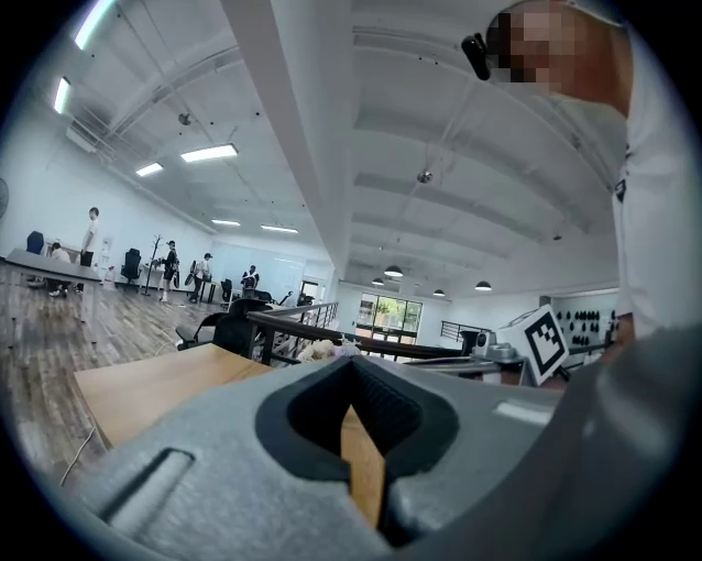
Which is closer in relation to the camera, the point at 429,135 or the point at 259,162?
the point at 429,135

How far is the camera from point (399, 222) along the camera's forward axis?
4.507 meters

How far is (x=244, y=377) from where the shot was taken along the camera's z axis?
2.123ft

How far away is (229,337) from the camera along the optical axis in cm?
101.6

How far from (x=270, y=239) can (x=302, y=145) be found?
5184 millimetres

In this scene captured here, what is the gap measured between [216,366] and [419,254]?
5865mm

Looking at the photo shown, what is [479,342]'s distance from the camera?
0.178m

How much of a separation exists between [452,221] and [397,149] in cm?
253.3

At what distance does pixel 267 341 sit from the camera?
96.7cm

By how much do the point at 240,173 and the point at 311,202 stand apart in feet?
10.304

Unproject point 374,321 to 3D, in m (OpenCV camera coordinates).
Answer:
(0.841, 1.474, 5.780)

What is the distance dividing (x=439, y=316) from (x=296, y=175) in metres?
6.570

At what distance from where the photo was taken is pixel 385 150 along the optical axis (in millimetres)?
2380

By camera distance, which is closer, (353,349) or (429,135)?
(353,349)

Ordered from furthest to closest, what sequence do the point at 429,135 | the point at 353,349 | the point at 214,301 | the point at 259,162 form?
the point at 214,301, the point at 259,162, the point at 429,135, the point at 353,349

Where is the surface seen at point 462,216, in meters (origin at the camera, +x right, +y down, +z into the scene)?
(2.772, -1.592, 3.505)

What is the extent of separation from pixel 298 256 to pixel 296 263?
0.238 metres

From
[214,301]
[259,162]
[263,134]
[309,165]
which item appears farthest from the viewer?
[214,301]

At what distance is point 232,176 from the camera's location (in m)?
3.203

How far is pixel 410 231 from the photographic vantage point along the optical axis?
456.8 centimetres

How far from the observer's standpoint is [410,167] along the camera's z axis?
8.704 ft

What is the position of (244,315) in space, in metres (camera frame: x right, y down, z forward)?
(-0.776, 0.256, 1.083)

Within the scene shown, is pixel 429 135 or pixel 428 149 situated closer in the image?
pixel 429 135
